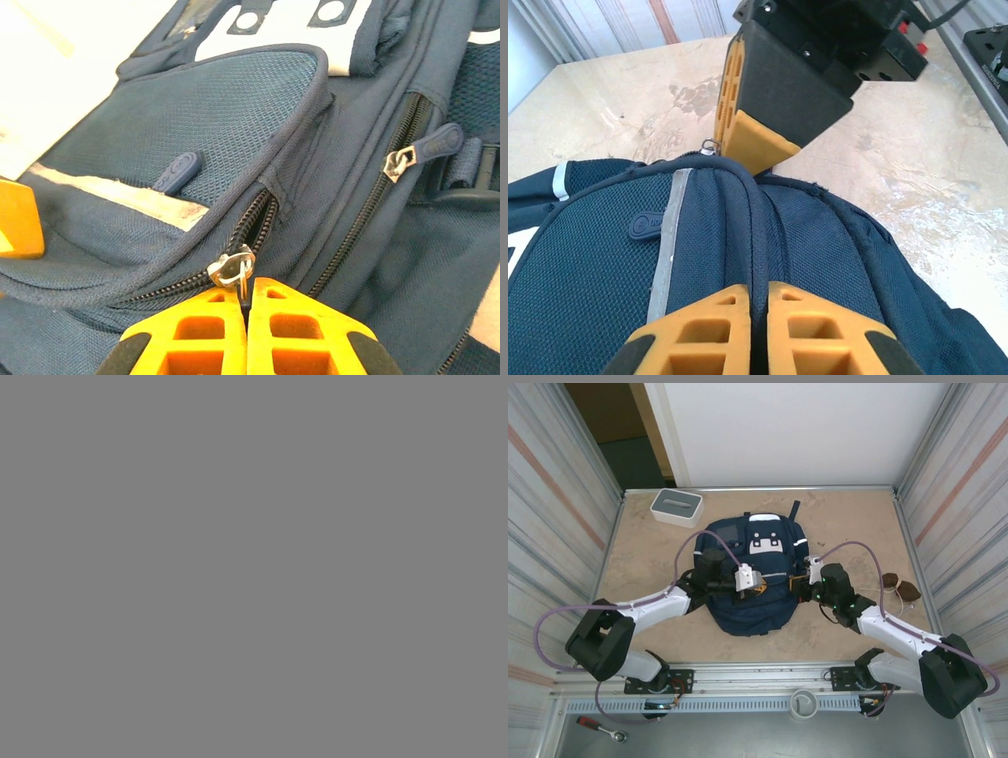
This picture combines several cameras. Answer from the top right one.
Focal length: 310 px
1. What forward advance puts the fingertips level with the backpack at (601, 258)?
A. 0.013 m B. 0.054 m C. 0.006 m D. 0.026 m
D
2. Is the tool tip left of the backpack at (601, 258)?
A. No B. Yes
A
